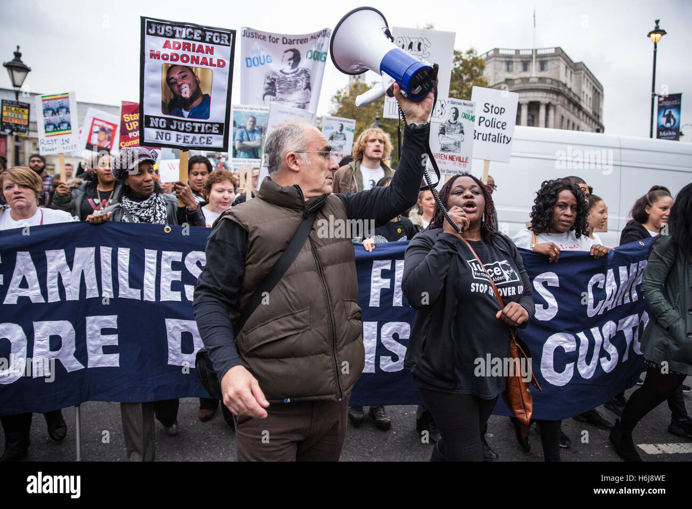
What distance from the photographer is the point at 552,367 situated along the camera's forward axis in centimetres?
340

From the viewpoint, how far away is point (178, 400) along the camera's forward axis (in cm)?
356

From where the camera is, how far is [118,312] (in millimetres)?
3170

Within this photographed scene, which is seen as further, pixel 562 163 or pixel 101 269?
pixel 562 163

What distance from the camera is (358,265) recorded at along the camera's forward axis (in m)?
3.50

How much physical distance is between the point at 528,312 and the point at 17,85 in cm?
1108

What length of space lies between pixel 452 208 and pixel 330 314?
0.98 m

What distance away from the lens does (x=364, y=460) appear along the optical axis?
3236 millimetres

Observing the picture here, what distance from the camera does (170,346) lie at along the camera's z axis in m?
3.26

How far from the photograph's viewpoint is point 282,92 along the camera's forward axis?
551 cm

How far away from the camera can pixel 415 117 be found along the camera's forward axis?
1780 mm

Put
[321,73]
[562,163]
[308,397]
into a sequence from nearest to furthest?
1. [308,397]
2. [321,73]
3. [562,163]

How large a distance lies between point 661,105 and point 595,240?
14.6 m

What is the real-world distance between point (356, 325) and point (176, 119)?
244 centimetres

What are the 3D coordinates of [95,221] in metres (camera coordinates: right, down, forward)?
(-1.68, -0.22, 3.14)

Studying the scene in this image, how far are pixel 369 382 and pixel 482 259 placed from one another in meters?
1.44

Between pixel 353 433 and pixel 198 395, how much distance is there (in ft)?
4.01

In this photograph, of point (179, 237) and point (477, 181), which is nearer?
point (477, 181)

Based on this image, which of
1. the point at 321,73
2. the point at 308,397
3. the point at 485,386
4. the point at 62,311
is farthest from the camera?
the point at 321,73

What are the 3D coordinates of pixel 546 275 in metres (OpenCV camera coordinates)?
(1.49, 0.16, 3.46)

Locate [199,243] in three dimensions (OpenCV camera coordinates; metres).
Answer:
(-1.05, -0.08, 3.37)

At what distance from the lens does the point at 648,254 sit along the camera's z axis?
378 centimetres
